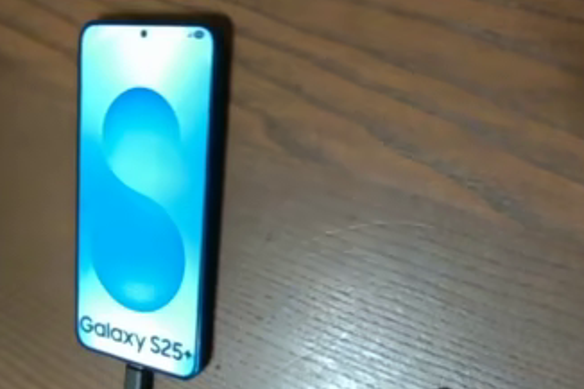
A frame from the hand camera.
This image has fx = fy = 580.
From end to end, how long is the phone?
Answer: 6.2 inches.
